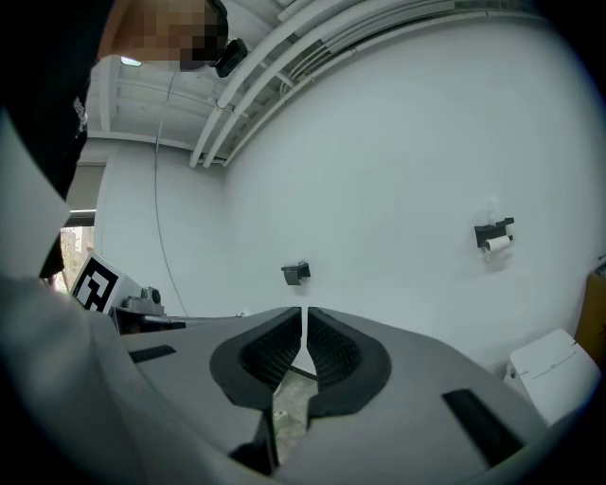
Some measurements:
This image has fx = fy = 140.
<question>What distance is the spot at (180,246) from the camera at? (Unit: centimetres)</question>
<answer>Around 128 cm.</answer>
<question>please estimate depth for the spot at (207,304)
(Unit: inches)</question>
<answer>It's about 53 in away.</answer>
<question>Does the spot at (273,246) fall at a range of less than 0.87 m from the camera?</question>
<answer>no</answer>
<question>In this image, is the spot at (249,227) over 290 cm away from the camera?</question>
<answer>no</answer>
